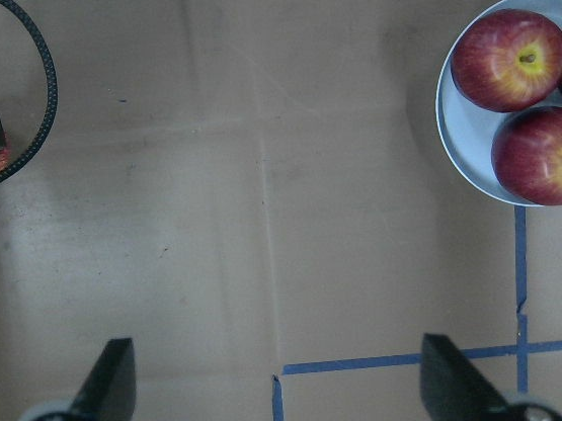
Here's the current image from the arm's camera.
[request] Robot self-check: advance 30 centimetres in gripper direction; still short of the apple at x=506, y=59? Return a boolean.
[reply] false
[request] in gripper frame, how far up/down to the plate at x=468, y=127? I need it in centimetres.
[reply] up: 8 centimetres
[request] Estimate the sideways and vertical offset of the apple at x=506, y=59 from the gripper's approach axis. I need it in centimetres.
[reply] right: 18 centimetres, up: 13 centimetres
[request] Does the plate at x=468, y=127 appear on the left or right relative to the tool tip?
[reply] right
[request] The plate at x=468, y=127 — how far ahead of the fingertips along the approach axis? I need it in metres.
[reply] 0.26 metres
